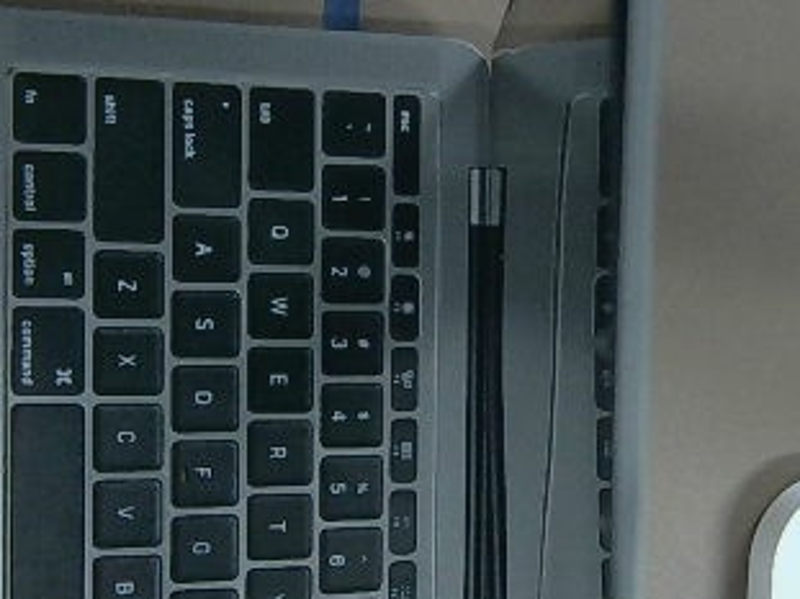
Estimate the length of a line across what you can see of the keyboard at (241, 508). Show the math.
Actual size ≈ 10.7 cm
Edges: (8, 507), (430, 510)
Apparent size = √((430 - 8)² + (510 - 507)²) = 422 px
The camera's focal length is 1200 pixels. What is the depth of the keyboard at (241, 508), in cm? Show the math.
Distance from the camera = focal length × actual size / apparent size = 1200 × 10.7 / 422 = 30.4 cm
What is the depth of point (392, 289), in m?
0.324
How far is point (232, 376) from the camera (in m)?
0.311
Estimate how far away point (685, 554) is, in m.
0.361
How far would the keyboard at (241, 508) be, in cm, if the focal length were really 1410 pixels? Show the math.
Distance from the camera = focal length × actual size / apparent size = 1410 × 10.7 / 422 = 35.8 cm
